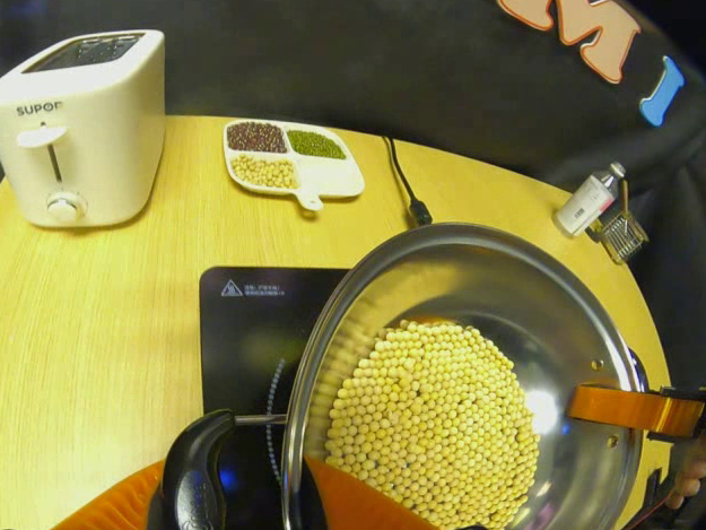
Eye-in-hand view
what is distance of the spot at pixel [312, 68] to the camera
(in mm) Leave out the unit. 424
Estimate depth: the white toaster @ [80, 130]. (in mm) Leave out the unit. 184
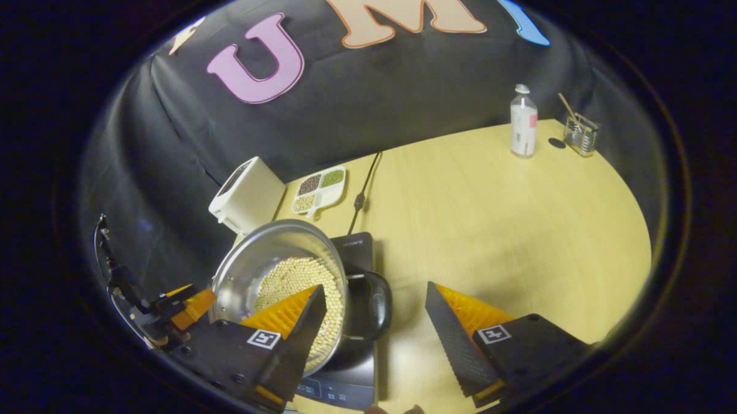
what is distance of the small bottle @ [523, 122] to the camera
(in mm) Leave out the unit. 263
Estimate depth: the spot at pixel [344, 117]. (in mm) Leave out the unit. 451
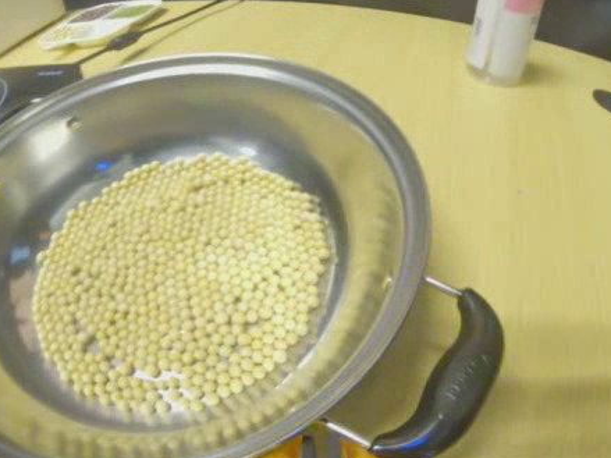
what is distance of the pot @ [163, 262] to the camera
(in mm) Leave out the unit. 247
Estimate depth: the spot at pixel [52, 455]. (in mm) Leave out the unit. 126
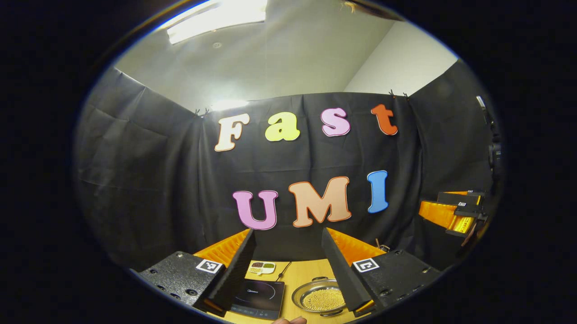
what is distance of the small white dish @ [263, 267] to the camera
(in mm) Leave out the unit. 671
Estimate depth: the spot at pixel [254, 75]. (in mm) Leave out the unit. 1850
